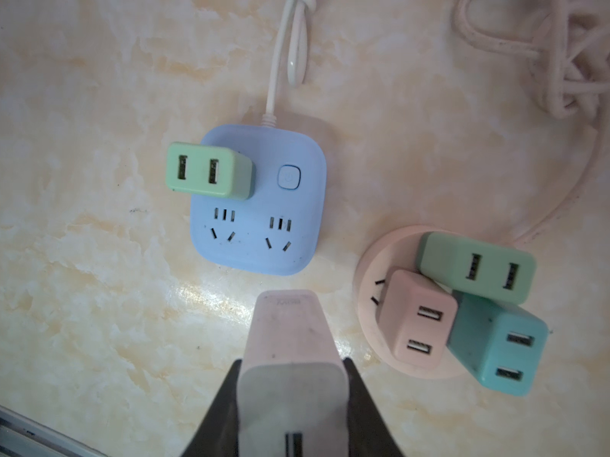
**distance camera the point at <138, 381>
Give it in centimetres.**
It's about 23.7 cm away.

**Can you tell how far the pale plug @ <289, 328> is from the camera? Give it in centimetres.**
8.9 cm from the camera.

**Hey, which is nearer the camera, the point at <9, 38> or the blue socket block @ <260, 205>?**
The blue socket block @ <260, 205> is the nearer one.

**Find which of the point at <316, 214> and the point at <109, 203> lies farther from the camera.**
the point at <109, 203>

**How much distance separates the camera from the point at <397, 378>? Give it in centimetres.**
About 21.9 cm from the camera.

